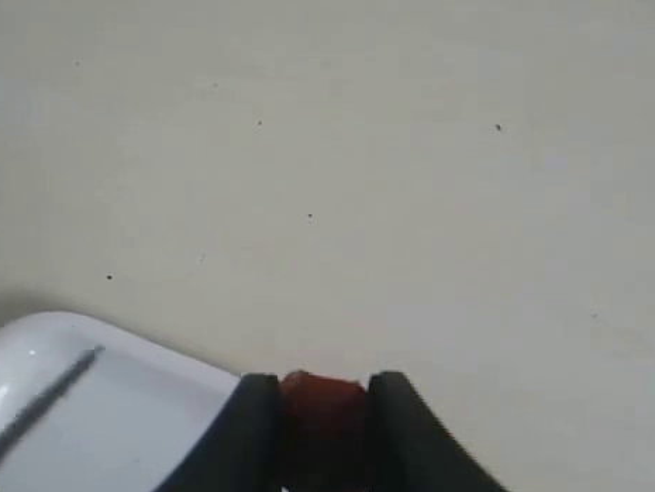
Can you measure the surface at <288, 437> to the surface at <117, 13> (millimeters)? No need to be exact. 199
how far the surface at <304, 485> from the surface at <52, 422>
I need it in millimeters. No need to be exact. 149
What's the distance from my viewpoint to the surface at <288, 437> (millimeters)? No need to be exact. 112
